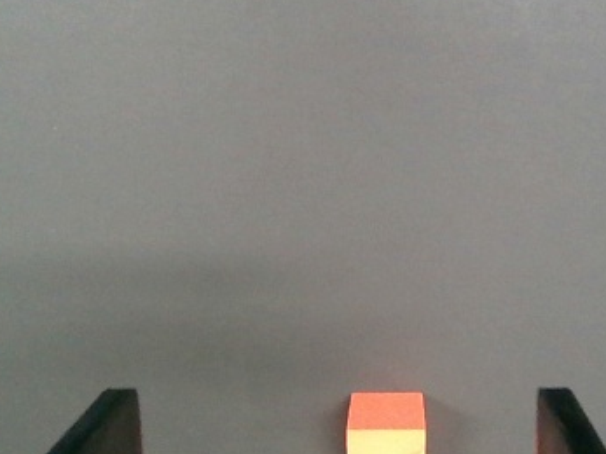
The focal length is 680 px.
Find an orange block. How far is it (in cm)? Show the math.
Pixel: (386, 428)
Edges: (346, 448), (425, 448)
Apparent span = 425 − 346 = 79 px
Actual span ≈ 6.0 cm
Depth = focal length × actual span ÷ apparent span = 680 × 6.0 ÷ 79 = 51.6 cm
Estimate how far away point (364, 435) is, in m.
0.514
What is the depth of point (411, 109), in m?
0.539
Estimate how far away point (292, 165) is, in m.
0.548
